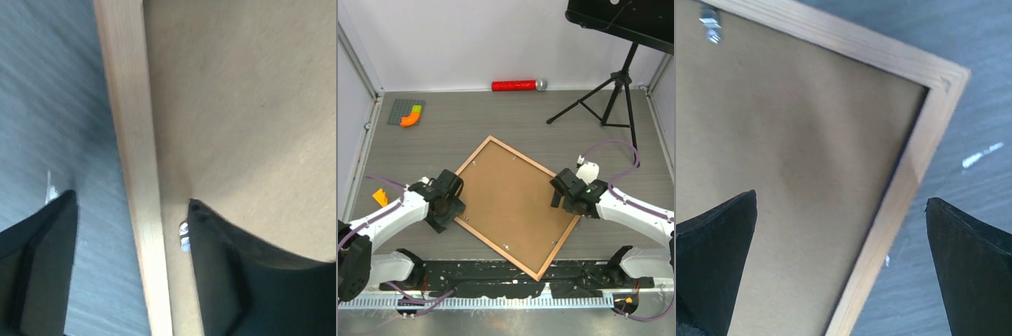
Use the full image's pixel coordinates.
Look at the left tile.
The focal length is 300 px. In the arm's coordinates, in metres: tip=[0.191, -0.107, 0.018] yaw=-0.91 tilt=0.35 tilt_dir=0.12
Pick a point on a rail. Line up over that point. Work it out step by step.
Rail: at (132, 203)
Spot straight below the gripper: (131, 198)
Offset right in the picture ≈ 0.001 m
Offset up in the picture ≈ -0.005 m
Picture right, in the arm's axes = (cos(yaw), sin(yaw)) = (cos(-0.91), sin(-0.91)) = (0.614, -0.790)
Picture up, in the arm's axes = (-sin(yaw), cos(yaw)) = (0.790, 0.614)
Move = offset right * picture right + offset up * picture up = 0.001 * (0.614, -0.790) + (-0.005) * (0.790, 0.614) = (-0.003, -0.004) m
Target = tip + move = (0.191, -0.107) + (-0.003, -0.004) = (0.188, -0.111) m
Distance to move = sqrt((-0.003)^2 + (-0.004)^2) = 0.005 m
Lined up to begin with (within 0.02 m)? 0.005 < 0.02, so yes
